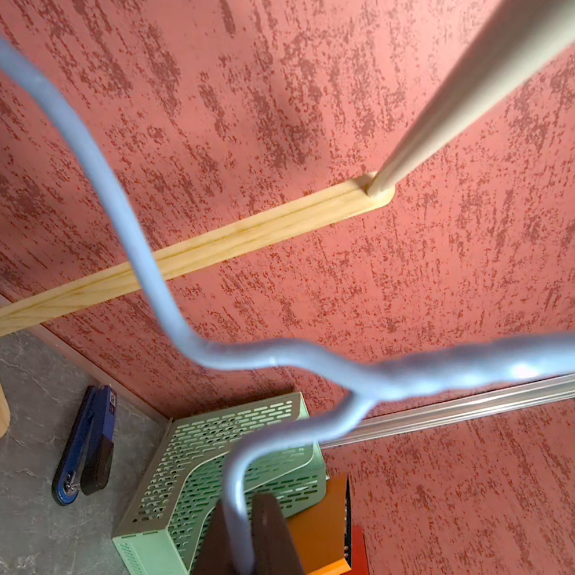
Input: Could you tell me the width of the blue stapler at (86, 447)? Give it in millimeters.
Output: About 68 millimeters
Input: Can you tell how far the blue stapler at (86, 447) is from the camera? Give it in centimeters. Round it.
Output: About 54 centimeters
